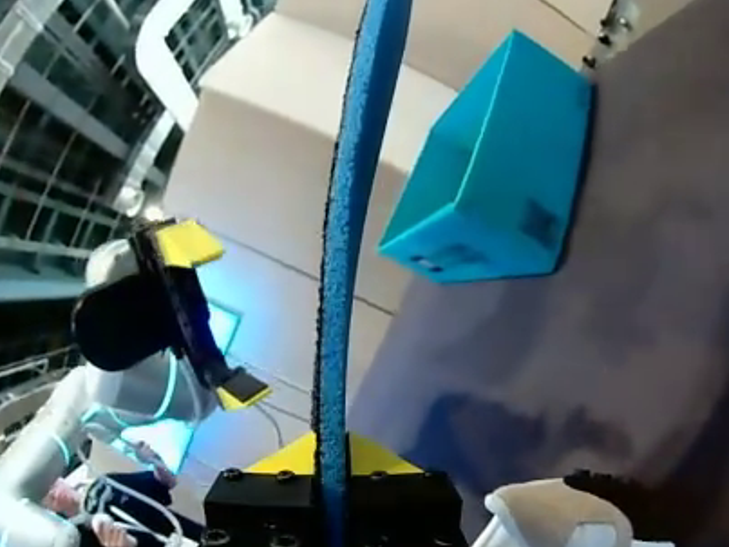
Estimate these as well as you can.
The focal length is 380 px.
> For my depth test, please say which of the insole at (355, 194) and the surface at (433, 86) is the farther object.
the surface at (433, 86)
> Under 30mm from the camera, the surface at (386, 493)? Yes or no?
No
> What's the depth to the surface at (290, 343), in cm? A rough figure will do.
The camera is 200cm from the surface at (290, 343).
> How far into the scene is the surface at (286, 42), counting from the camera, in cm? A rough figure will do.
That's 174cm.
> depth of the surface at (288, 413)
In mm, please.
Close to 1961mm.
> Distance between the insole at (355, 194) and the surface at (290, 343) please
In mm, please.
I get 1996mm.
